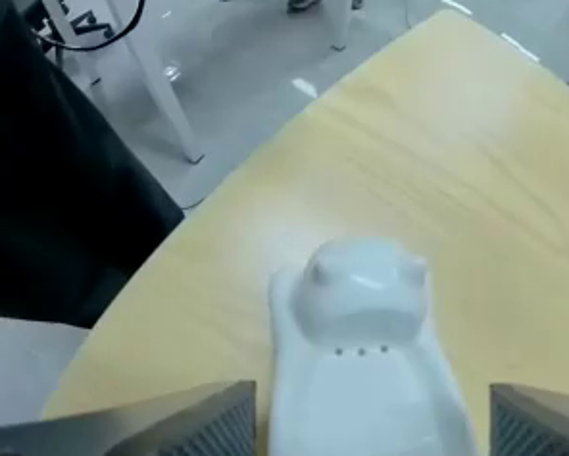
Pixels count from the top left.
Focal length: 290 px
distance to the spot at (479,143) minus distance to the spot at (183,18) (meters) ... -1.362
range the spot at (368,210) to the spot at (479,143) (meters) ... 0.120
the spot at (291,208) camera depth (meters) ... 0.187
